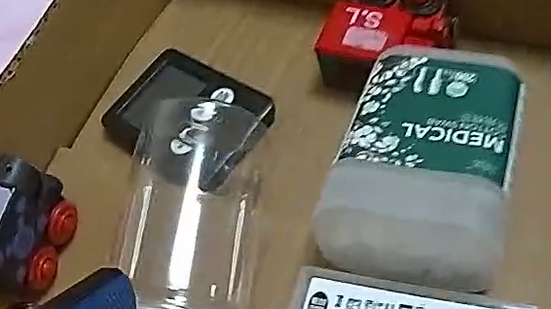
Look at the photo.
> right or left: to end up in the horizontal centre of the frame, which way does the green medical bottle move? Answer in JSON.
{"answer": "left"}
> Hey, the place where the red toy train at (385, 24) is: how would the green medical bottle at (429, 155) have to move to get there, in the camera's left/right, up/down and forward/back? I need it in mm. A rough figure will do. Positive means right and down and forward. Answer in JSON.
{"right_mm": -13, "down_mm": -52, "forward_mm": 67}
> Estimate the width of the green medical bottle: is it below 90 mm? Answer in JSON.
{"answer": true}
